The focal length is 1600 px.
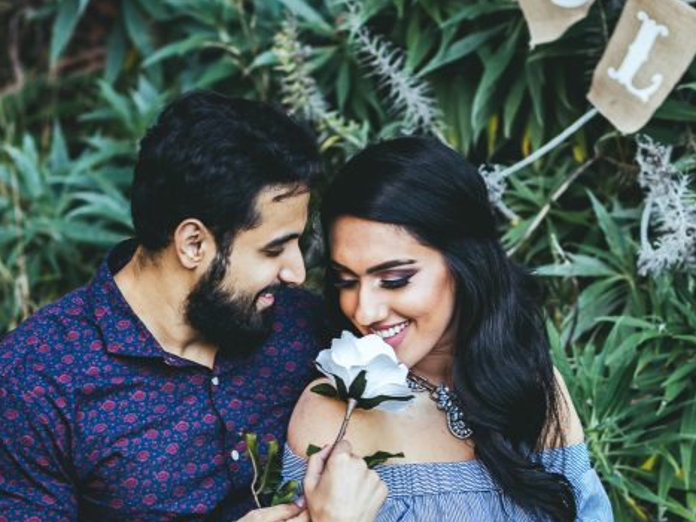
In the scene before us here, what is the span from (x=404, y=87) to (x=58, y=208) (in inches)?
43.2

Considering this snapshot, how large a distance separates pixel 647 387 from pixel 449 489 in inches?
32.7

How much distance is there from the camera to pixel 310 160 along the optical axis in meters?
2.54

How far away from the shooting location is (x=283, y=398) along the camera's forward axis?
8.46ft

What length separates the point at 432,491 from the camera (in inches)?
101

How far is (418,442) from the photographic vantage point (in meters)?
2.62

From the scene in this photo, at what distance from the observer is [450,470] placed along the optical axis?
102 inches

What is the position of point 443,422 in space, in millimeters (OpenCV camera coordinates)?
(159, 269, 2649)

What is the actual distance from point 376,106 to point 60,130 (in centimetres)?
101

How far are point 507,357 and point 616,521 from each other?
737 mm

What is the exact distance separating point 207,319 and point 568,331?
3.89 ft

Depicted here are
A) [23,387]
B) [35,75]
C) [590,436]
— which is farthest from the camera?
[35,75]

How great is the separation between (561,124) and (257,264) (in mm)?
1375

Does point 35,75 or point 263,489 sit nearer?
point 263,489

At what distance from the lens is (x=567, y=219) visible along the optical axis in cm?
364

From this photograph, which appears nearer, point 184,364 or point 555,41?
point 184,364

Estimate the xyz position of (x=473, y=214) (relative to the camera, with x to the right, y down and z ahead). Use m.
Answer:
(0.21, -0.08, 2.67)

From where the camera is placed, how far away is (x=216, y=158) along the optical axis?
2.47 metres

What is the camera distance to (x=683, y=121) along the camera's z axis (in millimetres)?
3528

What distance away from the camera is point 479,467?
103 inches

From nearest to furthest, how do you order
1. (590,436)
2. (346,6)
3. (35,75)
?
(590,436)
(346,6)
(35,75)

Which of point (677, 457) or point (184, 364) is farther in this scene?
point (677, 457)

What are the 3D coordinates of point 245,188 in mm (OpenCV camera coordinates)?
(-156, -109, 2462)
